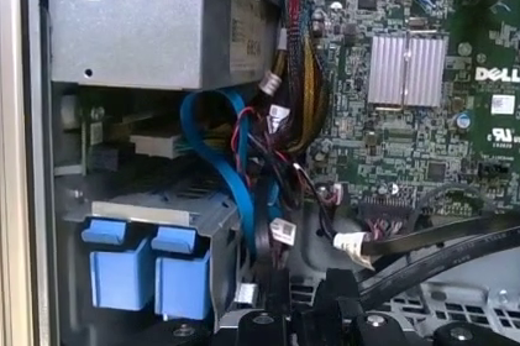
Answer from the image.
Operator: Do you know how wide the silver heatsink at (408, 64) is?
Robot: 4.3 centimetres
